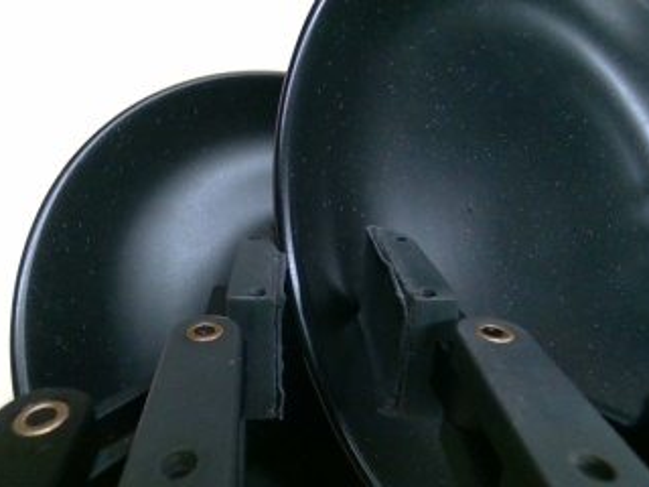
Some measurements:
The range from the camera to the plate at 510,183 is 0.170m.
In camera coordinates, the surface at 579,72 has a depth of 0.188m.
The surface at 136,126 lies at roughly 0.148m from the camera.
